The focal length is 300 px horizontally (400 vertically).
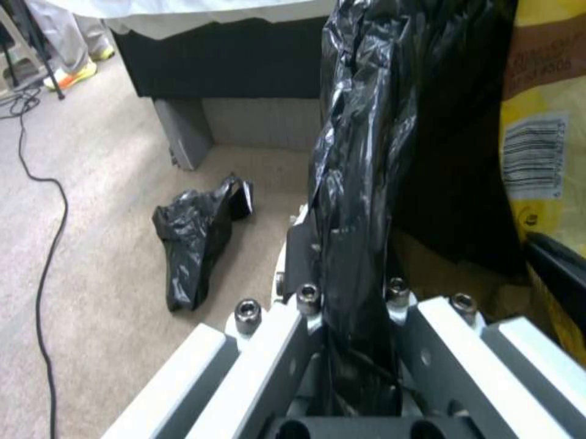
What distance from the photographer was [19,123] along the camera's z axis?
1.36 metres

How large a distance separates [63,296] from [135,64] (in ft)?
1.44

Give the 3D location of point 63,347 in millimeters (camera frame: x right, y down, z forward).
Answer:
(-448, 183, 581)

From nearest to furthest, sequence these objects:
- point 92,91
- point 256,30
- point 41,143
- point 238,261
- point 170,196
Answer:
1. point 256,30
2. point 238,261
3. point 170,196
4. point 41,143
5. point 92,91

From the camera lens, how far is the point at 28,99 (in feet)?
5.04

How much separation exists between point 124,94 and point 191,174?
75.6cm

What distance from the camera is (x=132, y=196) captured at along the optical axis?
85.6 centimetres

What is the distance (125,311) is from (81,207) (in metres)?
0.42

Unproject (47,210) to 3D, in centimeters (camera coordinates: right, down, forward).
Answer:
(-73.4, -3.2, 88.9)

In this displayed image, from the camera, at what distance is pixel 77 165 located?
3.354ft

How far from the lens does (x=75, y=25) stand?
145.7 cm

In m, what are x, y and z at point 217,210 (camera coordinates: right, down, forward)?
(-0.143, -0.019, 0.582)

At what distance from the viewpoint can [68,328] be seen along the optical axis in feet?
1.99

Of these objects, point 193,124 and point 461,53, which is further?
point 193,124

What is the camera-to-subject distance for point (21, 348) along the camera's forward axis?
59.7cm

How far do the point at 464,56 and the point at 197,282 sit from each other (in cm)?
49.5

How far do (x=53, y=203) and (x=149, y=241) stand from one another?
426mm

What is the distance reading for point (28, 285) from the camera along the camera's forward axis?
704 mm

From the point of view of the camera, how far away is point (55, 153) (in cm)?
111.0

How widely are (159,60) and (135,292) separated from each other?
0.40 m

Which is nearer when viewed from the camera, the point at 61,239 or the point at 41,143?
the point at 61,239

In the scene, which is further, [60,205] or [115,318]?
[60,205]

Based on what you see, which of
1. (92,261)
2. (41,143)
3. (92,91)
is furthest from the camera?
(92,91)
